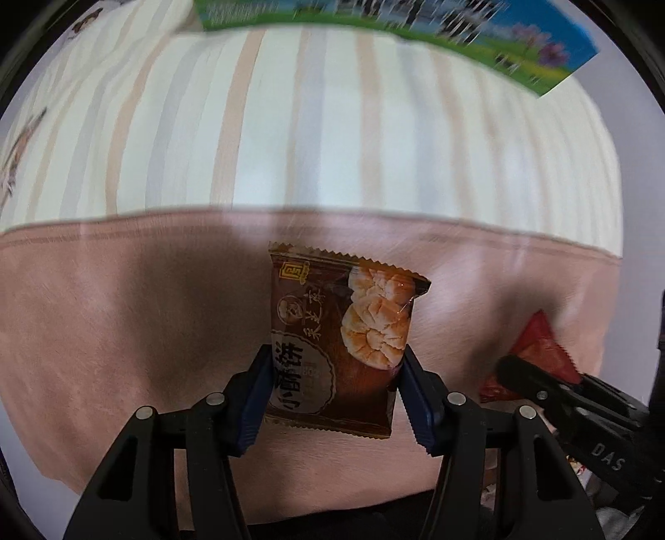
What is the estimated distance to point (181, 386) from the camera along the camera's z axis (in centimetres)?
15.0

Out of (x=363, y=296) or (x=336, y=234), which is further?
(x=336, y=234)

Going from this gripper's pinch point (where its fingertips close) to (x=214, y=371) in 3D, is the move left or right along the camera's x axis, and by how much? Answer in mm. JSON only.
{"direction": "left", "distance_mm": 77}

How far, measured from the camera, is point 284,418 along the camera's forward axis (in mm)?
99

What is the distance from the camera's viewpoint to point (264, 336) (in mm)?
155

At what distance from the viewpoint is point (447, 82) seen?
153 mm

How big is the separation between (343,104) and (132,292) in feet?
0.646

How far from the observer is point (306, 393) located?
0.314ft

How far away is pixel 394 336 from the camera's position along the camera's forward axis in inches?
3.58

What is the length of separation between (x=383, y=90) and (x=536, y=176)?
165 millimetres

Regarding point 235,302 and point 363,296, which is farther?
point 235,302

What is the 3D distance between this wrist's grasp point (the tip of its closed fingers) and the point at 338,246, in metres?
0.060

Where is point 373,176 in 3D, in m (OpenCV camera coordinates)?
(0.029, -0.068, 0.155)

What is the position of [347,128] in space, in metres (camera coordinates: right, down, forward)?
(0.012, -0.102, 0.150)

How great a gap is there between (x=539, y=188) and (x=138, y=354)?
371 millimetres

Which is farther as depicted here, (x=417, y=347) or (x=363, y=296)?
(x=417, y=347)

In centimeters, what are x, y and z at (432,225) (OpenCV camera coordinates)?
(7.0, -3.8, 16.2)

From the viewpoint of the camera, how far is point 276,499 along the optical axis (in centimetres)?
17.4

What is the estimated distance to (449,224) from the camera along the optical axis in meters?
0.164

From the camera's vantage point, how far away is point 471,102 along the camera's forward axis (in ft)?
0.518

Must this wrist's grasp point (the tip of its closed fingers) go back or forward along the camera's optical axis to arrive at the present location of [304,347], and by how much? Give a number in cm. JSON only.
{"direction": "back", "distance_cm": 3.8}

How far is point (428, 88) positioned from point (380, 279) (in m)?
0.180

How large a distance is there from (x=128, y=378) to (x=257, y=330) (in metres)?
0.118

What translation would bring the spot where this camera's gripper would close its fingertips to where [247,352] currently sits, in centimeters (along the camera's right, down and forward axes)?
(-5.2, 1.1, 2.4)

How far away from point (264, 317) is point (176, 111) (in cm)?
16.0
